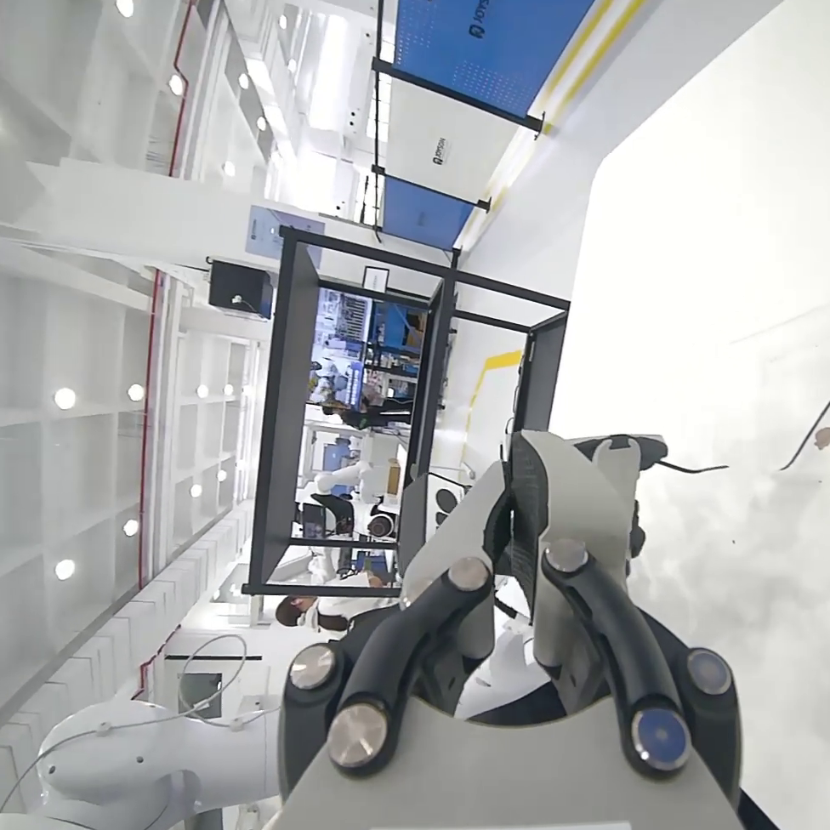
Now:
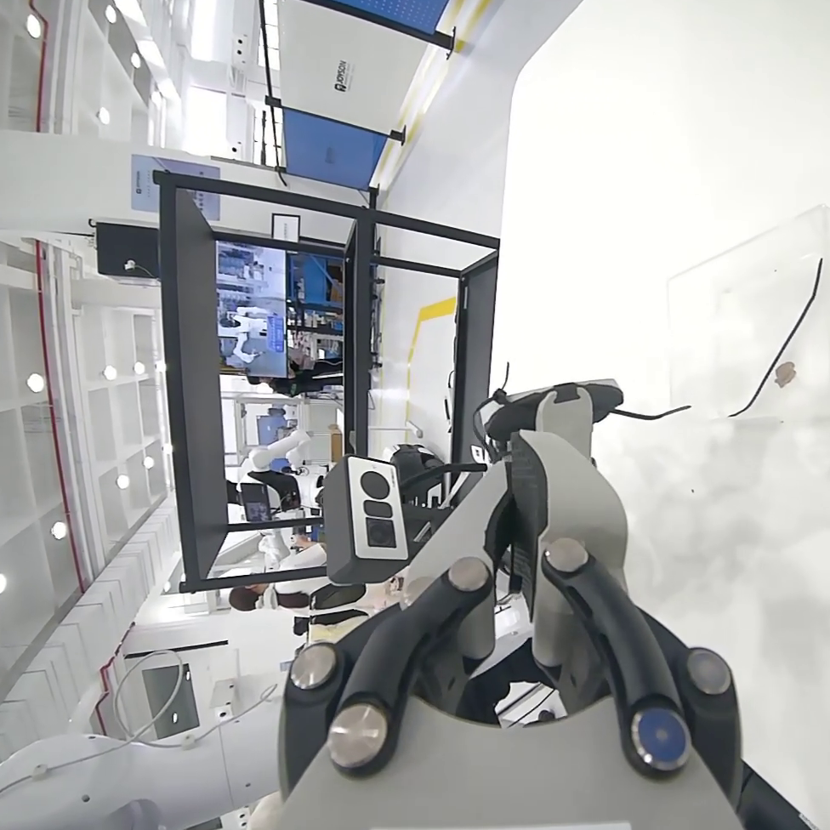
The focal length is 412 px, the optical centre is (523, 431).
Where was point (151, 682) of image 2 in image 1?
[185, 686]
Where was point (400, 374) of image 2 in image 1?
[461, 417]
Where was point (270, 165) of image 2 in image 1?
[368, 223]
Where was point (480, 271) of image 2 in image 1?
[548, 329]
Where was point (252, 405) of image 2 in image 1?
[322, 433]
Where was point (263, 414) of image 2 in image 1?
[330, 442]
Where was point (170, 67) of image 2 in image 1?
[290, 132]
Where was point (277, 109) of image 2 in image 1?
[381, 176]
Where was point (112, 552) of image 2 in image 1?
[174, 554]
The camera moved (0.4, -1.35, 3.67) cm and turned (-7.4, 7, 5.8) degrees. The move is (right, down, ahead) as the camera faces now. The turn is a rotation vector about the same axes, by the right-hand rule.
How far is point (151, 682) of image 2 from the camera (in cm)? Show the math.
Match in image 1: (185, 686)
Lens distortion: too large to triangulate
Depth by eye ≈ 288.8 cm
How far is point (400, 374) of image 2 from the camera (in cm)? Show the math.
Match in image 1: (461, 417)
Lens distortion: small
With the camera's turn undone = (461, 417) rotated by (7.4, -7, -5.8) degrees = (403, 371)
Shift in x = 403 − 400 = 3 px, too small to triangulate
Depth by eye ≈ 385.6 cm
